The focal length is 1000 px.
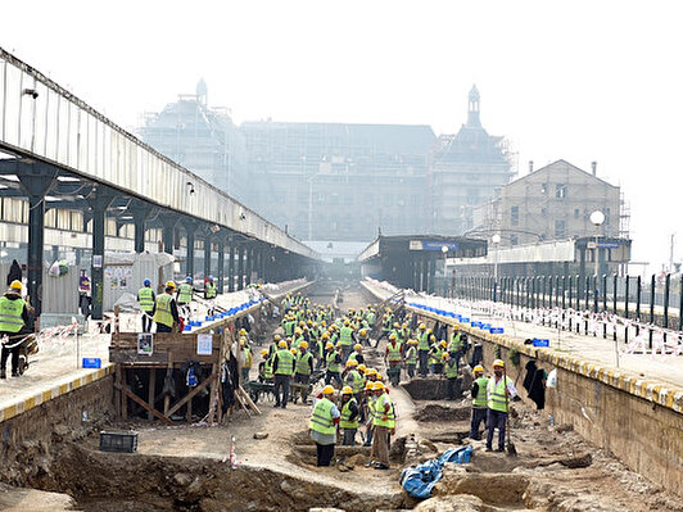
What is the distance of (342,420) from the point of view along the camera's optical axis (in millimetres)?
19455

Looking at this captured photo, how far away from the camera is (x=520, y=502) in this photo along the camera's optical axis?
48.1 ft

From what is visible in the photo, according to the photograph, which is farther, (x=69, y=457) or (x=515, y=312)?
(x=515, y=312)

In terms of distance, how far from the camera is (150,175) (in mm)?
35151

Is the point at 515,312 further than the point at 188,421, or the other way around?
the point at 515,312

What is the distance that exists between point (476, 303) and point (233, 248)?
93.8 feet

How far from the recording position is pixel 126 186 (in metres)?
31.4

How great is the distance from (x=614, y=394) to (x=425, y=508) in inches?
187

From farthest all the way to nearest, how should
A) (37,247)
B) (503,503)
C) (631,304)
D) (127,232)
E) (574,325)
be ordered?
(127,232), (631,304), (574,325), (37,247), (503,503)

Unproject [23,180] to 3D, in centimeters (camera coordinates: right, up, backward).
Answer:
(-858, 205, -2721)

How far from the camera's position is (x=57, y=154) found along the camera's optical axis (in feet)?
78.7

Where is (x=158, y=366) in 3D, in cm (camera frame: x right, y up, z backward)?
(-365, -220, -2008)

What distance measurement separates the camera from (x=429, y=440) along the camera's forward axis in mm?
20073

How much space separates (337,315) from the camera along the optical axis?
70.1m

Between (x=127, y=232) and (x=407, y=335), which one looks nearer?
(x=407, y=335)

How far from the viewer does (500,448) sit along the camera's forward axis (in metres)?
17.8

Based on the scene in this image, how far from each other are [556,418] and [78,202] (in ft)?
80.8

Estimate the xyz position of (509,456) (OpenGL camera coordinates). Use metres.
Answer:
(2.91, -3.48, -17.42)

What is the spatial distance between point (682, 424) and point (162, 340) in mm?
10658

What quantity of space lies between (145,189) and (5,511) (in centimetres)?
2308

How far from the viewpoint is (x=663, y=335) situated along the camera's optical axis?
994 inches

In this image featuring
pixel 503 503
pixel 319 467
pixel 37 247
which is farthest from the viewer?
pixel 37 247

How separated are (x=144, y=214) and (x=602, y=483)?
27.7 meters
